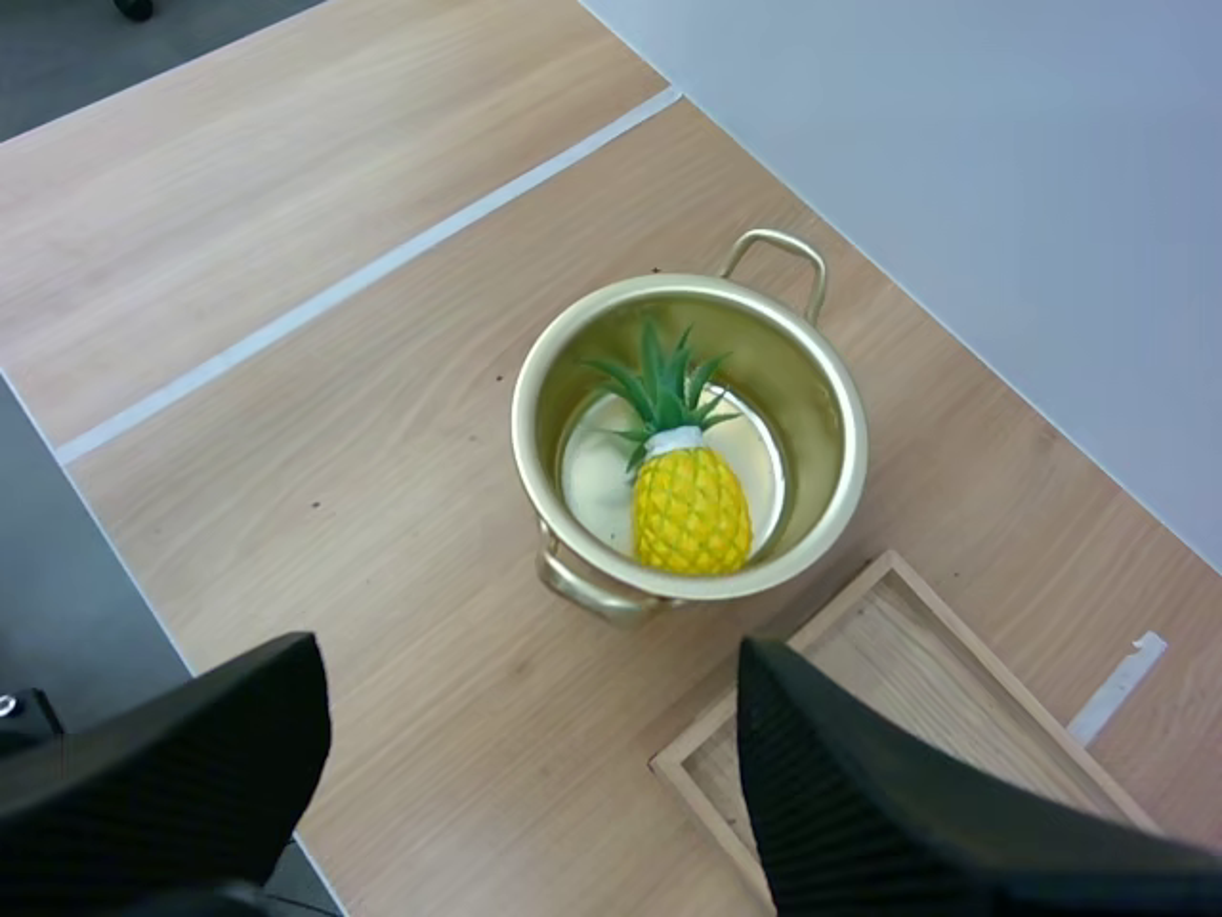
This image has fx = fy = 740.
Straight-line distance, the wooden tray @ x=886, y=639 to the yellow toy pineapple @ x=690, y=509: 5.1 inches.
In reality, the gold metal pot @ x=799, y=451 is 6.6 inches wide.
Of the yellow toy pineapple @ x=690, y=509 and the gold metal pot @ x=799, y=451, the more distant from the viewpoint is the gold metal pot.
